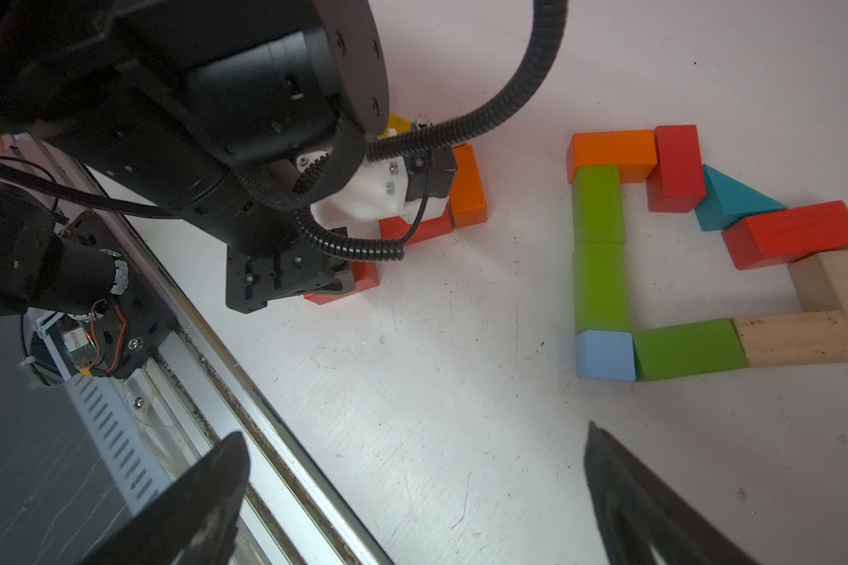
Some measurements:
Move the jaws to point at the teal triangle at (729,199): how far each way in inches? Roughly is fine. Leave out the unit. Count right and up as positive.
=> 9, 0
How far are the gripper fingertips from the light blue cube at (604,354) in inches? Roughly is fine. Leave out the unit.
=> 8
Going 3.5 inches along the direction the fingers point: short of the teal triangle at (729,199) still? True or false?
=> True.
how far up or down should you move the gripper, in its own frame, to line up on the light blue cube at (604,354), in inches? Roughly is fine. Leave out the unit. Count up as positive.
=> -3
